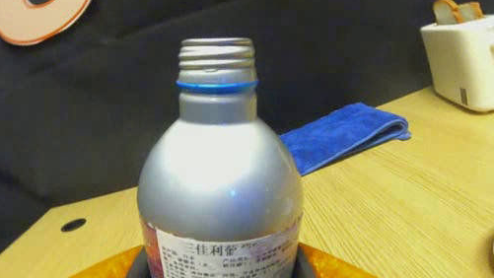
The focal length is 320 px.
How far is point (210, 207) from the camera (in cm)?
8.9
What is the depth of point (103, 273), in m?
0.109
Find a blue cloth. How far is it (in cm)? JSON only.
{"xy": [360, 125], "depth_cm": 46.3}
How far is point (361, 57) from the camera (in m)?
0.558
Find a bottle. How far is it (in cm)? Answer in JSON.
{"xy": [220, 179], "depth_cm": 9.1}
